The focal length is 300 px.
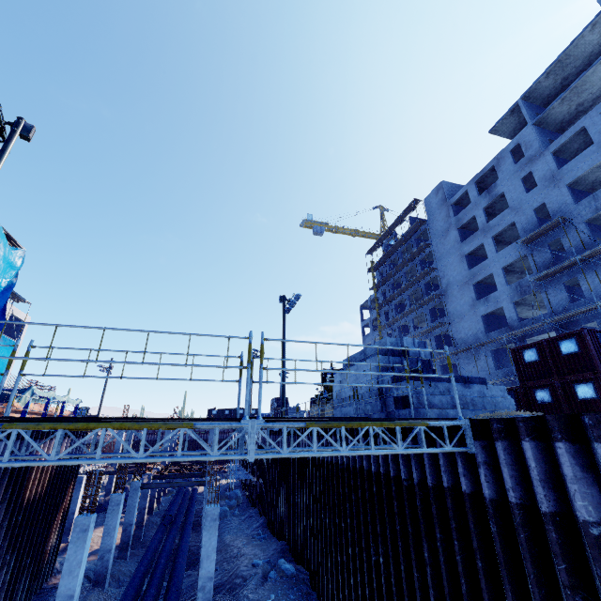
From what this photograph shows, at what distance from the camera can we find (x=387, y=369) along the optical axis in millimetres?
10531

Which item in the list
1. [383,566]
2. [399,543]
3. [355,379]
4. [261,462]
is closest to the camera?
[399,543]

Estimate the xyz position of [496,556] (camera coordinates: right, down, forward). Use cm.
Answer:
(327, 427, 501)

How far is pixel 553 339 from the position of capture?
1912 centimetres

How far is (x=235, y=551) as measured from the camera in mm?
17344

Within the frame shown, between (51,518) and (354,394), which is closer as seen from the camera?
(354,394)

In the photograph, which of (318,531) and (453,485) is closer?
(453,485)

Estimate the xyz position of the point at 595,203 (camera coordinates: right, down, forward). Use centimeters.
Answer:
(2405, -791, 2447)

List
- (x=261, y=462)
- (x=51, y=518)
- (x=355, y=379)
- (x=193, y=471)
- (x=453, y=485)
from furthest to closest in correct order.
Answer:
1. (x=193, y=471)
2. (x=261, y=462)
3. (x=51, y=518)
4. (x=355, y=379)
5. (x=453, y=485)

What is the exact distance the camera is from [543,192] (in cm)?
2869

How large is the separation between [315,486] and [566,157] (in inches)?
1478

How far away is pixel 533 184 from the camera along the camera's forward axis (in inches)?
1288

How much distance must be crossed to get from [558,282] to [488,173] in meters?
16.8

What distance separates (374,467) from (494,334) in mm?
30097

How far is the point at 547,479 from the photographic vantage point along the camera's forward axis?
14.2 feet

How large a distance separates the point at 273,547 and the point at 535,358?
1994 cm

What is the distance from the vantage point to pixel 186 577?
56.4 feet

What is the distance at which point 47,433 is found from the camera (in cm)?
1391

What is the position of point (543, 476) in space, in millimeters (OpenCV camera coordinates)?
(3515, 2550, 4352)

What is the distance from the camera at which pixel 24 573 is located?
13.1 metres

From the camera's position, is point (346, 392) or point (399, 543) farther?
point (346, 392)

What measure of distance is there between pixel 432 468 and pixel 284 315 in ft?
68.7

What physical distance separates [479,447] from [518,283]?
31349mm
